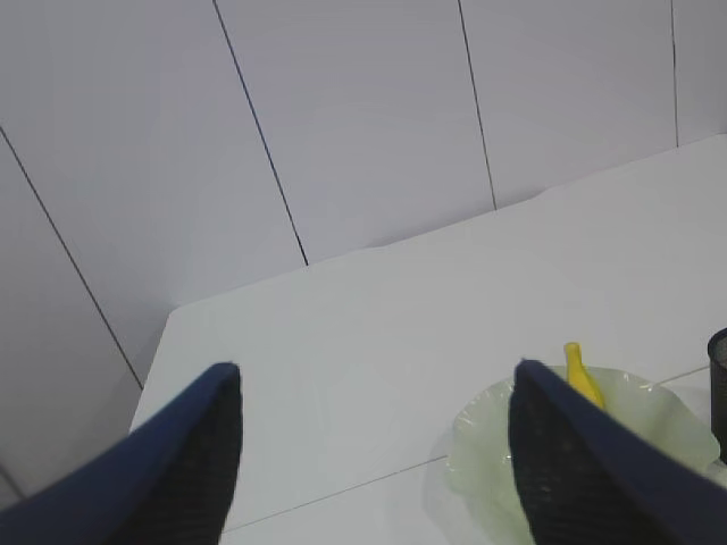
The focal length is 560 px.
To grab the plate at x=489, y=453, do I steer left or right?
right
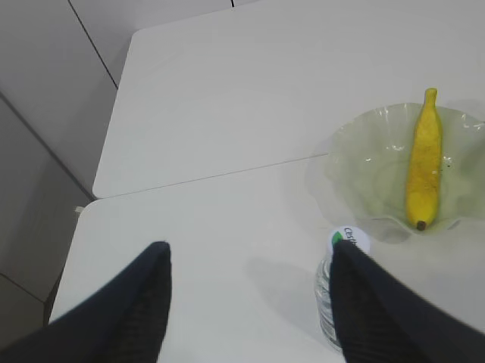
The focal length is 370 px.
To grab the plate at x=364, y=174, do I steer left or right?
right
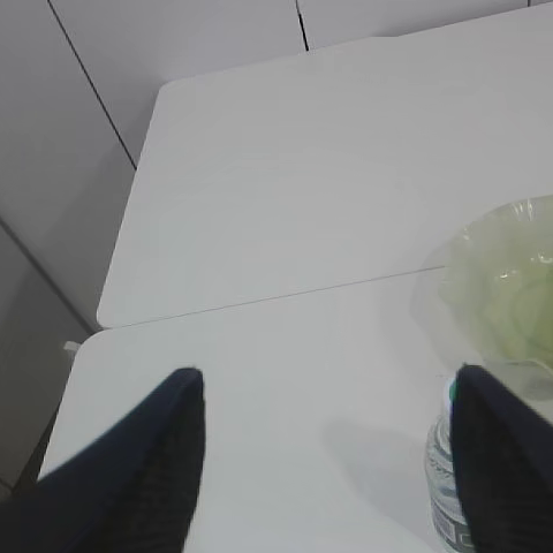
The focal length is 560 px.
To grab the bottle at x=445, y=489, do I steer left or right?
right
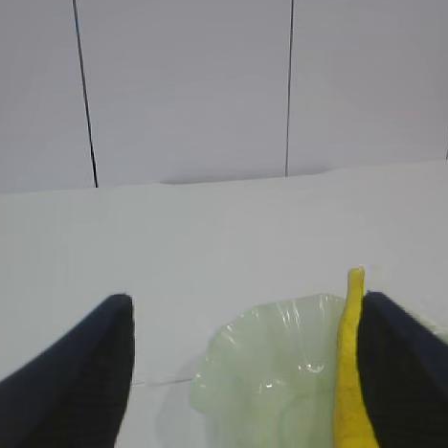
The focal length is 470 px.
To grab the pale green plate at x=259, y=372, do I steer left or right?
right
